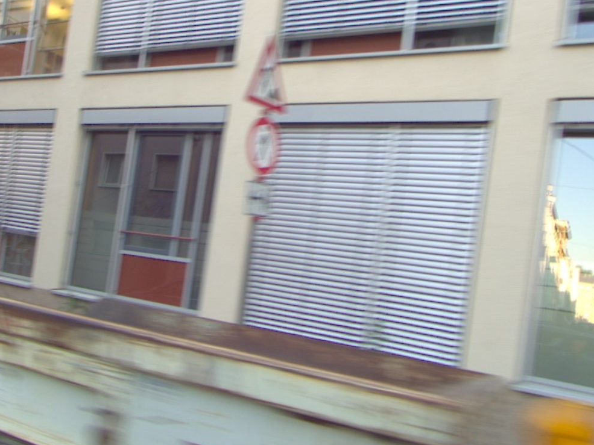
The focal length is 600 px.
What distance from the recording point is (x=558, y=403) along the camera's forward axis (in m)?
5.64

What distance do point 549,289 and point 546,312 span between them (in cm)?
21

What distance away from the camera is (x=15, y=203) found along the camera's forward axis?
9.12m

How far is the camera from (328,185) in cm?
697

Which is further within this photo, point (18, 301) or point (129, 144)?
point (129, 144)

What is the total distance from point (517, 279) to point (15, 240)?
25.0ft

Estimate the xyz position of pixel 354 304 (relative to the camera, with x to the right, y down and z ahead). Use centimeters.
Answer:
(62, 88, 664)

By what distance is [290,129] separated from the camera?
7.28 meters

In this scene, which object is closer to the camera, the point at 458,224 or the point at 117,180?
the point at 458,224

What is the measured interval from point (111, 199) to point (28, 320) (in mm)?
2316

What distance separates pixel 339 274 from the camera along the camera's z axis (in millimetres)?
6801

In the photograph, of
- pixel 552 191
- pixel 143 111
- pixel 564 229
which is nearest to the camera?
pixel 552 191

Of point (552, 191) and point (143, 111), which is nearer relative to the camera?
point (552, 191)

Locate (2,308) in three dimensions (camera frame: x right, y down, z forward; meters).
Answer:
(-4.64, 1.30, 8.84)

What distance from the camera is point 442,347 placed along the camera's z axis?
6.19m

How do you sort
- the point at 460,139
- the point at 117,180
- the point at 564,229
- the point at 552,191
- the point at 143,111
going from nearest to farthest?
the point at 552,191, the point at 460,139, the point at 143,111, the point at 117,180, the point at 564,229

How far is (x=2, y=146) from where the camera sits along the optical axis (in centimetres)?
948

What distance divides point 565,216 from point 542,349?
19.7 feet

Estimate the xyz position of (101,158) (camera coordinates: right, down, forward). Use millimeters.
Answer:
(-3185, -1002, 9421)

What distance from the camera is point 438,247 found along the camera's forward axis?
6.40 m

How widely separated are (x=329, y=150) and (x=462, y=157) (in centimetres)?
145

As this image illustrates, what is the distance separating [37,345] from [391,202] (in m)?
5.06

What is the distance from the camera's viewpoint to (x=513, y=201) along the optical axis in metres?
6.11
